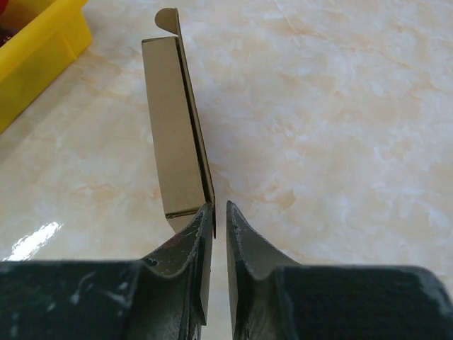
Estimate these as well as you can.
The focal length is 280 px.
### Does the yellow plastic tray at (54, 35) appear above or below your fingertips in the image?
Above.

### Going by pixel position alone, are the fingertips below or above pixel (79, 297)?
Above.

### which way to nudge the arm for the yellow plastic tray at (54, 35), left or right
Left.

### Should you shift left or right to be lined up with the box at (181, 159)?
Left.

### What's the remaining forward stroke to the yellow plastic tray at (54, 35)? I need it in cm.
16.3 cm.

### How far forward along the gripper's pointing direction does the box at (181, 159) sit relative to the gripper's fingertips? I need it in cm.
3.2 cm.

